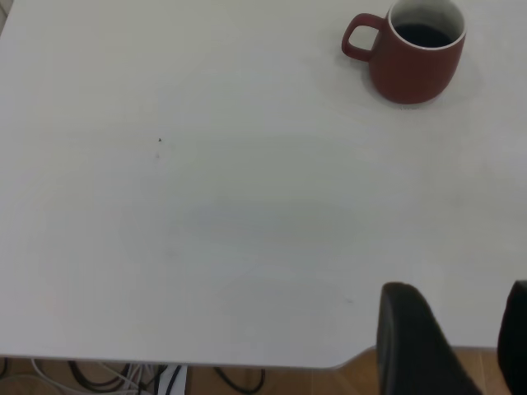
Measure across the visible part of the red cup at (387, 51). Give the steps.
Actual size ~ 13.8 cm
Endpoints: (342, 51), (461, 51)
Apparent size = 461 - 342 = 119 px
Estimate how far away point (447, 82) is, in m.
0.557
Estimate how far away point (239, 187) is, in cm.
52.9
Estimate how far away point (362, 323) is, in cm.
46.5
